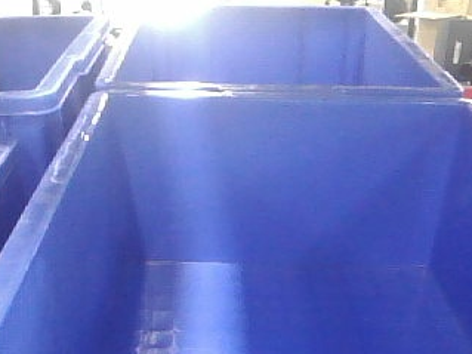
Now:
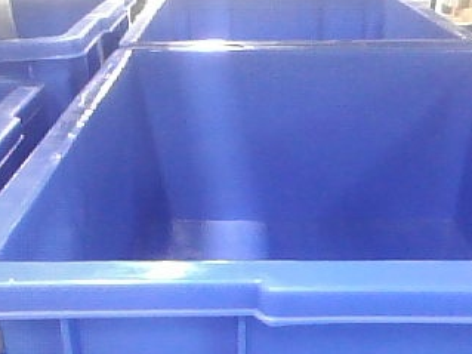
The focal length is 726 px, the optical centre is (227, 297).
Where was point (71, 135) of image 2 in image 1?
[43, 225]
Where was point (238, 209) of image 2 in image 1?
[215, 254]
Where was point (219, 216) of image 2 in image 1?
[195, 259]
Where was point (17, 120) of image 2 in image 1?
out of view
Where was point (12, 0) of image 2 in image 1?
out of view
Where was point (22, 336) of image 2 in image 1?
out of view
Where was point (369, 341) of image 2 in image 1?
out of view
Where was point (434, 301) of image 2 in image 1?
out of view
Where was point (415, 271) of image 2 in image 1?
out of view
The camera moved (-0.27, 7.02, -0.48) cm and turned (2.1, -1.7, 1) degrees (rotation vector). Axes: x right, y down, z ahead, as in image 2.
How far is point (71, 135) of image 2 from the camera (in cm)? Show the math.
In image 1: (43, 225)
Lens distortion: small
Without the rotation = (43, 225) rotated by (-2.1, 1.7, -1) degrees = (65, 255)
Shift in y = 255 - 135 = 120 px
Pixels from centre = 255 - 297 = -42 px
Depth = (focal length × move down - pixels from centre × move ahead) / shift = (726 × 7.02 - (-42) × (-0.48)) / 120 = (5096.52 - 20.16) / 120 = 5076.36 / 120 = 42.3 cm
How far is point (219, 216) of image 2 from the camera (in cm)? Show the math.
In image 1: (195, 259)
Lens distortion: small
Without the rotation = (195, 259) rotated by (-2.1, 1.7, -1) degrees = (216, 286)
Shift in y = 286 - 216 = 70 px
Pixels from centre = 286 - 297 = -11 px
Depth = (focal length × move down - pixels from centre × move ahead) / shift = (726 × 7.02 - (-11) × (-0.48)) / 70 = (5096.52 - 5.28) / 70 = 5091.24 / 70 = 72.7 cm
